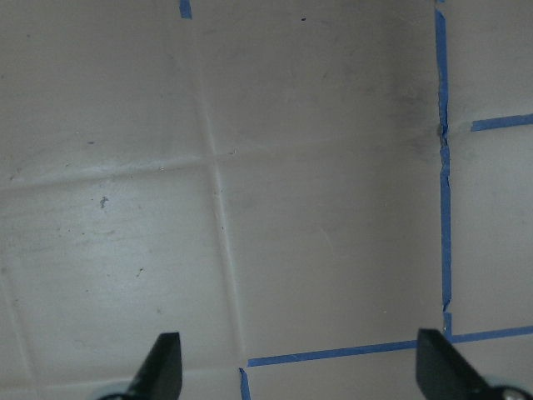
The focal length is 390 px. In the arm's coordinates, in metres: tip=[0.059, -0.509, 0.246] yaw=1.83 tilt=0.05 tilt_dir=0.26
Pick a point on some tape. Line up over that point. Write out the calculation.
Tape: at (515, 120)
Spot straight below the gripper: (279, 215)
Gap right in the picture ≈ 0.239 m
Gap up in the picture ≈ 0.094 m
Picture right, in the arm's axes = (cos(yaw), sin(yaw)) = (cos(1.83), sin(1.83)) = (-0.256, 0.967)
Picture up, in the arm's axes = (-sin(yaw), cos(yaw)) = (-0.967, -0.256)
Move = gap right × picture right + gap up × picture up = 0.239 × (-0.256, 0.967) + 0.094 × (-0.967, -0.256) = (-0.152, 0.207) m
New position = tip + move = (0.059, -0.509) + (-0.152, 0.207) = (-0.093, -0.302) m
Distance to move = √((-0.152)² + 0.207²) = 0.257 m
Lined up to begin with (within 0.02 m)? 0.257 ≥ 0.02, so no
